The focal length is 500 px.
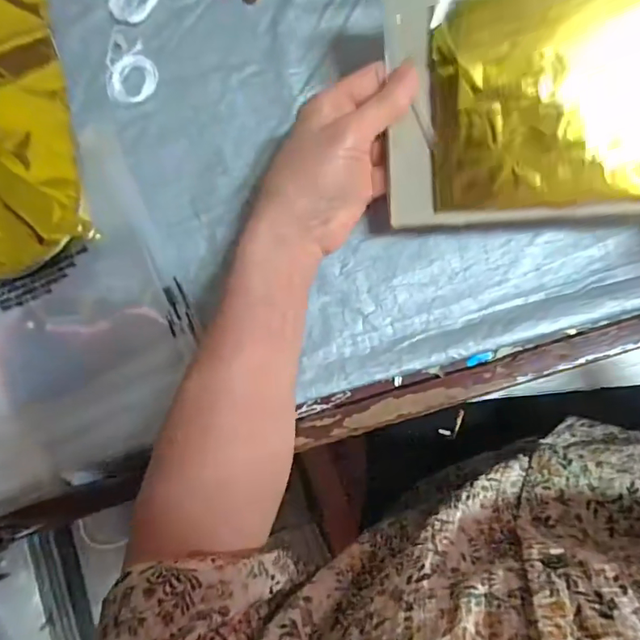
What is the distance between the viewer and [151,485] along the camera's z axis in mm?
308

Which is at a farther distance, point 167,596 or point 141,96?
point 141,96

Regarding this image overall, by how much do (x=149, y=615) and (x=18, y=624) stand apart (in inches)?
37.49

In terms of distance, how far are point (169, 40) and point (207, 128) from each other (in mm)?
83

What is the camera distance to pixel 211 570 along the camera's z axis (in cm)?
27.5

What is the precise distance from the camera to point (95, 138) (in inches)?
16.93

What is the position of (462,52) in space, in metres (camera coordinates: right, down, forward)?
(0.086, -0.160, 0.312)

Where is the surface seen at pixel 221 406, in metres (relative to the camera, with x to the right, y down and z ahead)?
(-0.060, 0.053, 0.306)

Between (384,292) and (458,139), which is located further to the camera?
(384,292)

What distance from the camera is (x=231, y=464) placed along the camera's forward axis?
12.21 inches

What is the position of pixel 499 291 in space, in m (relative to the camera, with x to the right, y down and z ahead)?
(0.133, -0.021, 0.370)

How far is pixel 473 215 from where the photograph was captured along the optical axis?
338mm

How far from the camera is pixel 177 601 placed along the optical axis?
0.861 feet

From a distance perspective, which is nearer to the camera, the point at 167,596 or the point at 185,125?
the point at 167,596

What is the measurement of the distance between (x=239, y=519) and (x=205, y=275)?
0.186 meters

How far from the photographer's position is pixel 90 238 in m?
0.408

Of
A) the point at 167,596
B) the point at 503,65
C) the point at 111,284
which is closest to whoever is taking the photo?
the point at 167,596

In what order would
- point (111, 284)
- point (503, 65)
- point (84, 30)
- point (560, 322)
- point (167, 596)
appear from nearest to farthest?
point (167, 596) → point (503, 65) → point (560, 322) → point (111, 284) → point (84, 30)

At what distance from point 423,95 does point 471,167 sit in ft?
0.178

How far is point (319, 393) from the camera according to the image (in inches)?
14.54

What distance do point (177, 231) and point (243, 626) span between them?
0.285 meters

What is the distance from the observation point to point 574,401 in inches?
21.95

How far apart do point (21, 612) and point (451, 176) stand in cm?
112.4
